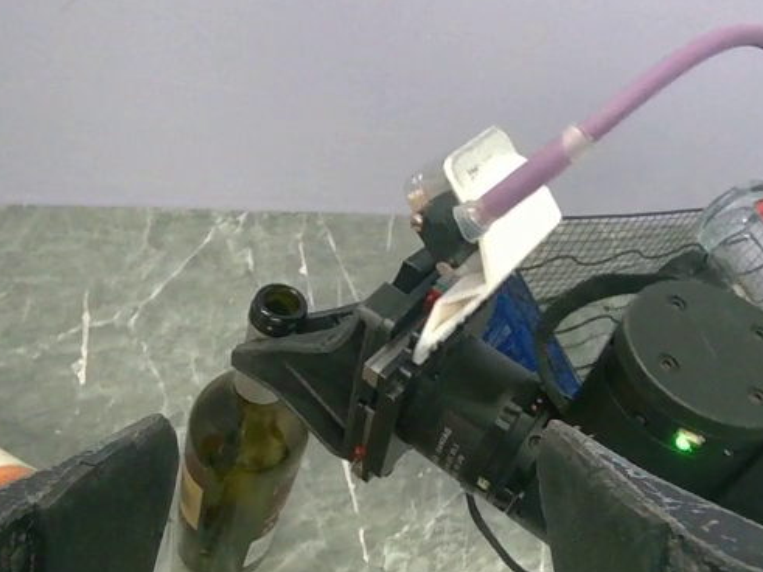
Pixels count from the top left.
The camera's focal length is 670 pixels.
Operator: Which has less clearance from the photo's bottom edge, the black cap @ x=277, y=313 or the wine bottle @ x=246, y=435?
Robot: the wine bottle
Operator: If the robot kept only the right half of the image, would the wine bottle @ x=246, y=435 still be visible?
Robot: no
